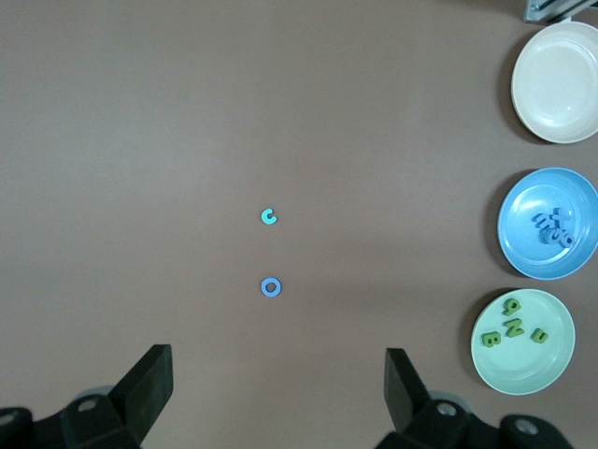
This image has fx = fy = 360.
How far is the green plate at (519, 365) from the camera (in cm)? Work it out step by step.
Actual span ~ 19.5 cm
Edge pixels: (523, 289), (523, 394)
Span in pixels = 394 - 289 = 105 px
Depth = focal length * actual span / span in pixels = 360 * 19.5 / 105 = 66.9 cm
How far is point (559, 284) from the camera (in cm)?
66.7
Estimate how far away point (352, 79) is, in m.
0.597
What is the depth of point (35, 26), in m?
0.547
